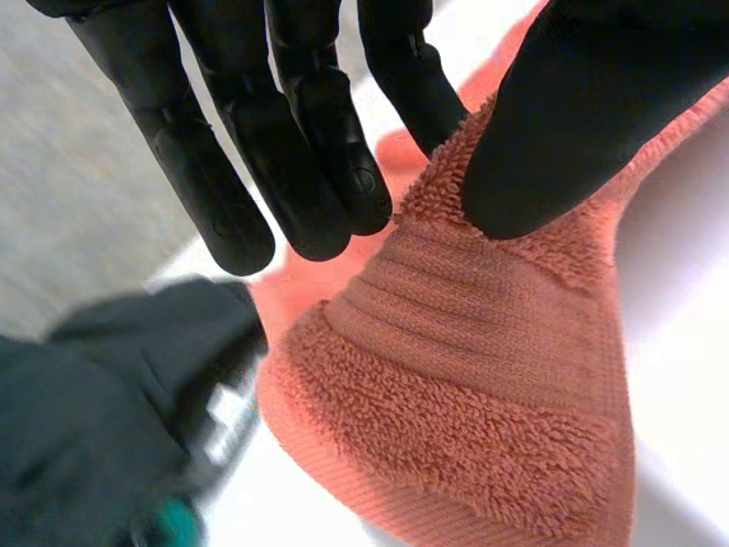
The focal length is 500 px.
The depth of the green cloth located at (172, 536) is 27 cm.
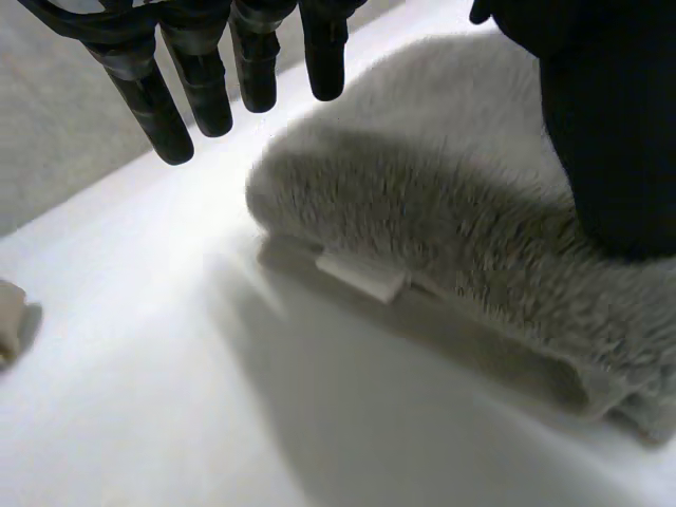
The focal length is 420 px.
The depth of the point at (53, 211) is 53 cm.
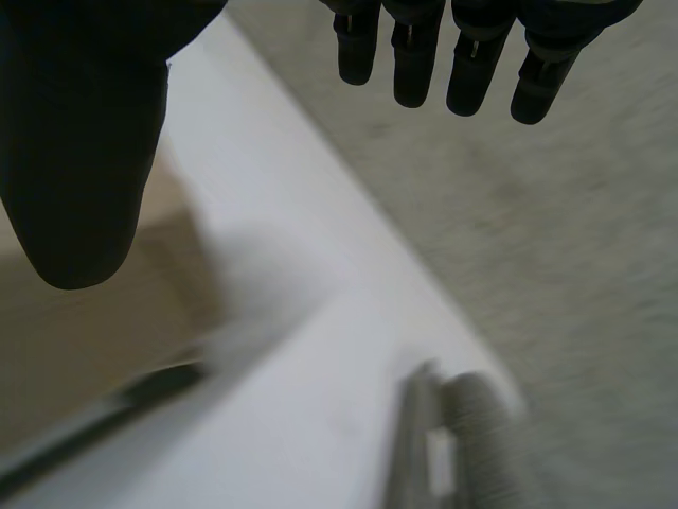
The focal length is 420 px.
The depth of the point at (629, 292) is 55 cm.
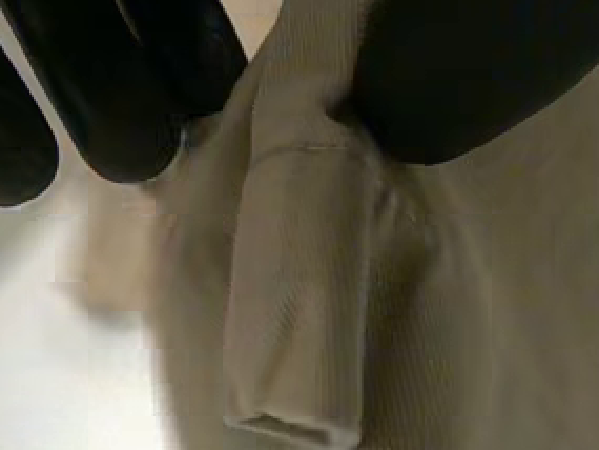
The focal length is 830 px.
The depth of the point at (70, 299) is 53 cm.
